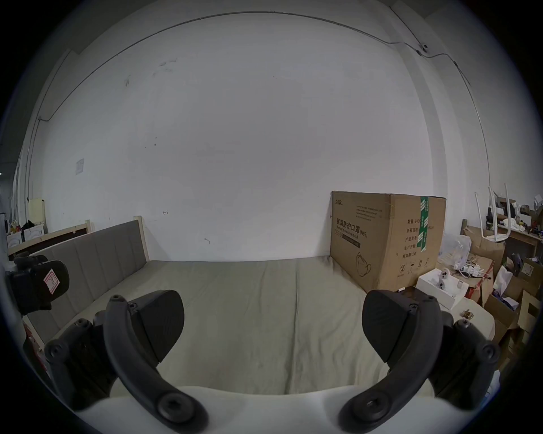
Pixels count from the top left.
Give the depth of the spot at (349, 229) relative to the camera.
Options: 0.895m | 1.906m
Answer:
0.895m
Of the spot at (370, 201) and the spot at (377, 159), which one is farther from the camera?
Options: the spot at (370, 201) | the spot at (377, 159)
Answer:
the spot at (377, 159)
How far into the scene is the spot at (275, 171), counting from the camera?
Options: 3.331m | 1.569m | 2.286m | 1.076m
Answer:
1.076m
